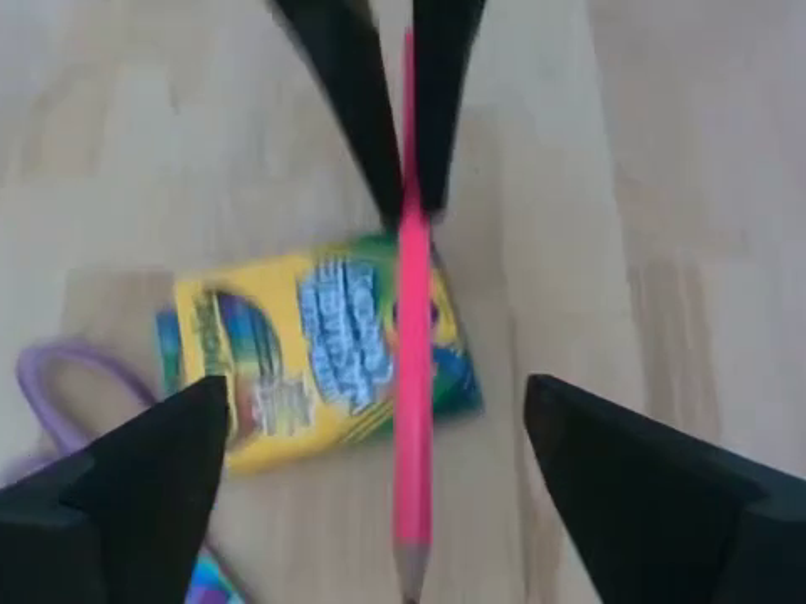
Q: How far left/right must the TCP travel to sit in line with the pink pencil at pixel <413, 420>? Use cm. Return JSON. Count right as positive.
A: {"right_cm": 0.6}
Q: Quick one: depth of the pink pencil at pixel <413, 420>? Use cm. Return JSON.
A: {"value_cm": 10.6}
